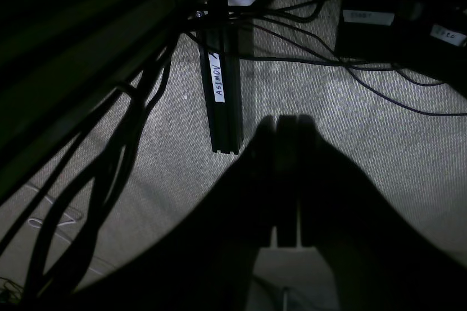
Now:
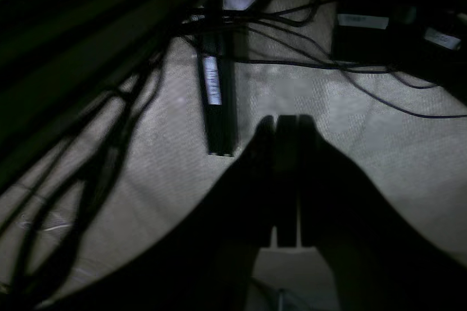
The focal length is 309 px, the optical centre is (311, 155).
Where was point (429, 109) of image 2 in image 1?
[435, 106]
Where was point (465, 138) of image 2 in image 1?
out of view
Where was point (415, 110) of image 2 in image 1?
[421, 108]
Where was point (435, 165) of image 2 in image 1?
[441, 164]
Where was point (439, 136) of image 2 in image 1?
[445, 134]
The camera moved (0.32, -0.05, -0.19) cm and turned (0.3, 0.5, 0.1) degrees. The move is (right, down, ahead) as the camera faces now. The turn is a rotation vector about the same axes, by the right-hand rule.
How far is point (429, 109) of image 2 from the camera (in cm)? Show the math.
Same point in image 1: (435, 106)
Lens distortion: small
With the camera's turn undone = (435, 106) rotated by (-0.3, -0.5, -0.1) degrees = (432, 108)
Parallax in x = 432 − 429 = 3 px, too small to triangulate
Depth ≈ 41.7 cm
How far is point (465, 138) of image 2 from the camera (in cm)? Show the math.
Same point in image 1: out of view, so can't triangulate
Depth ≈ 44.3 cm
